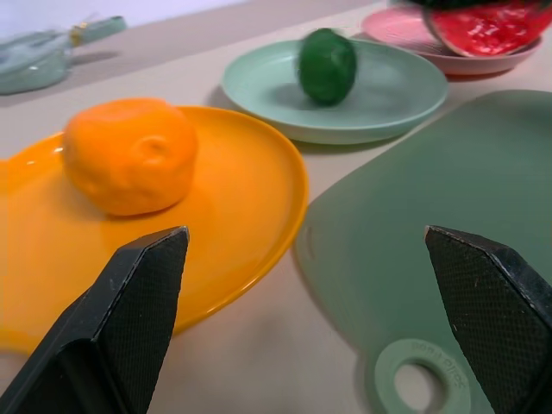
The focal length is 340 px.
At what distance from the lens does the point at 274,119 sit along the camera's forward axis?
24.8 centimetres

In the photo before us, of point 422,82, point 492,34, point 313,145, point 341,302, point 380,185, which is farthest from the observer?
point 492,34

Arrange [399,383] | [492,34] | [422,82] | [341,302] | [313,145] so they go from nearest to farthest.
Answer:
[399,383] → [341,302] → [313,145] → [422,82] → [492,34]

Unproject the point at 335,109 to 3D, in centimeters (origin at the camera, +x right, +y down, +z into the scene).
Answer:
(5.2, -8.7, 29.9)

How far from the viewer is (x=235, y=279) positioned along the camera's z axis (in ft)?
0.526

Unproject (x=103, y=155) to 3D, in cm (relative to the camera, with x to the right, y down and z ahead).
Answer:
(-9.2, -2.8, 18.0)

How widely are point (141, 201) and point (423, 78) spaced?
268mm

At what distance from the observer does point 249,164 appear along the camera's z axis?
0.236 m

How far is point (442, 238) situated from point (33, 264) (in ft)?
0.639

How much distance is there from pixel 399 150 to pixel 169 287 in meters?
0.213

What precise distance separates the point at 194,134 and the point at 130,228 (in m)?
0.068

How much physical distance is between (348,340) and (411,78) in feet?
0.891

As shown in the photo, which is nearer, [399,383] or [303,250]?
[399,383]

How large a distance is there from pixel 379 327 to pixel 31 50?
0.479 meters

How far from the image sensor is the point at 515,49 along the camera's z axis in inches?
14.49

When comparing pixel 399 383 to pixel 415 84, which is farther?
pixel 415 84

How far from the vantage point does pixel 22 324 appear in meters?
0.148

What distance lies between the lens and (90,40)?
405mm

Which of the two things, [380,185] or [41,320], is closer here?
[41,320]

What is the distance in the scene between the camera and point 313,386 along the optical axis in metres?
0.134

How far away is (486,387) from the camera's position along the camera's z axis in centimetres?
7.3

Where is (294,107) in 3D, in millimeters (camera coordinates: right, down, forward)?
(16, -89, 301)

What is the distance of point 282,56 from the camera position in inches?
14.54
